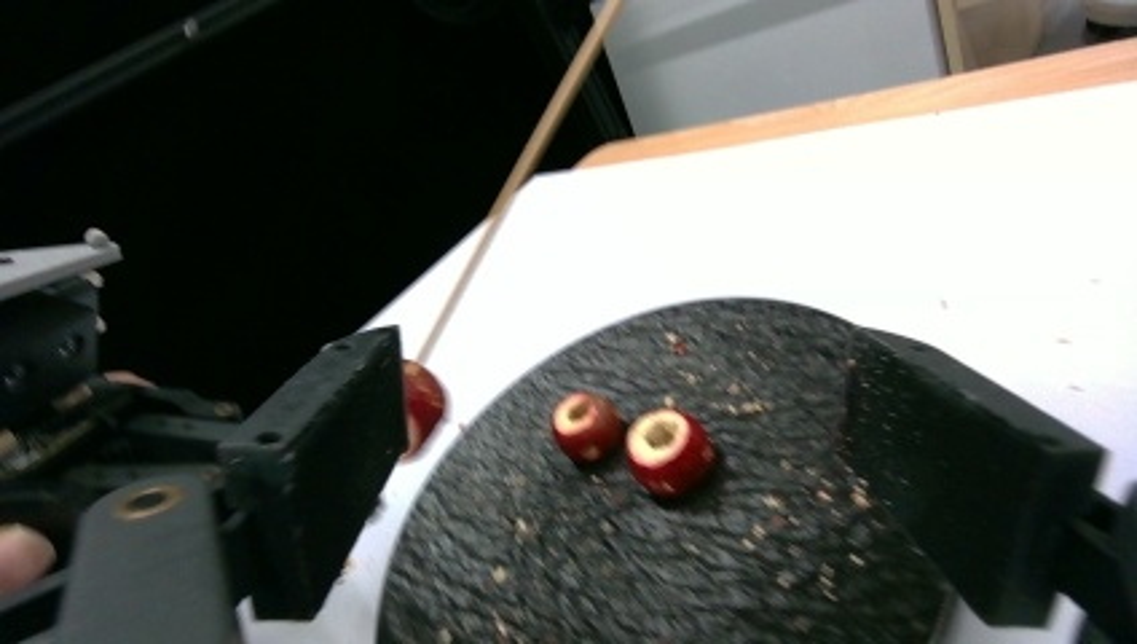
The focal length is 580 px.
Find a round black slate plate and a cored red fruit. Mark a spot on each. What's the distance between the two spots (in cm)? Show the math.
Round black slate plate: pixel (545, 556), depth ≈ 21.9 cm
Cored red fruit: pixel (674, 457), depth ≈ 20.2 cm
Gap in the image plane ≈ 6.1 cm
Depth gap = 21.9 - 20.2 = 1.7 cm
Total distance = √(gap in the image plane² + depth gap²) = √(6.1² + 1.7²) = 6.3 cm
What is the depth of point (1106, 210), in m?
0.22
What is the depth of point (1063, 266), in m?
0.21
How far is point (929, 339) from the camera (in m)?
0.22
